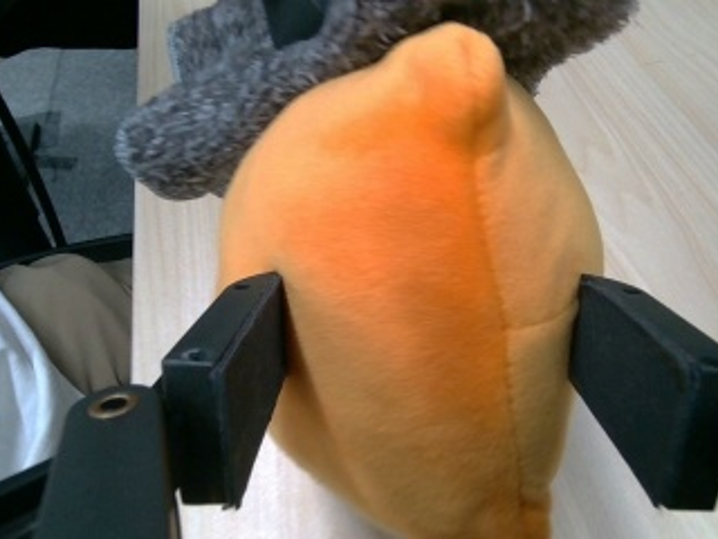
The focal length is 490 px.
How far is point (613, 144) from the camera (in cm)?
27.6
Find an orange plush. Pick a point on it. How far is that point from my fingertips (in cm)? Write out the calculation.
Where the fingertips would meet: pixel (419, 298), depth ≈ 11.2 cm
Orange plush: pixel (407, 201), depth ≈ 8.1 cm
Ahead = object depth - fingertip depth = 8.1 - 11.2 = -3.1 cm
Right of the fingertips ≈ -0.5 cm
Down from the fingertips ≈ -1.8 cm
Total distance = sqrt(ahead^2 + right^2 + down^2) = sqrt((-3.1)^2 + (-0.5)^2 + (-1.8)^2) = 3.6 cm
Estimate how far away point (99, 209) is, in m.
1.136
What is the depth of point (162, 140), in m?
0.138
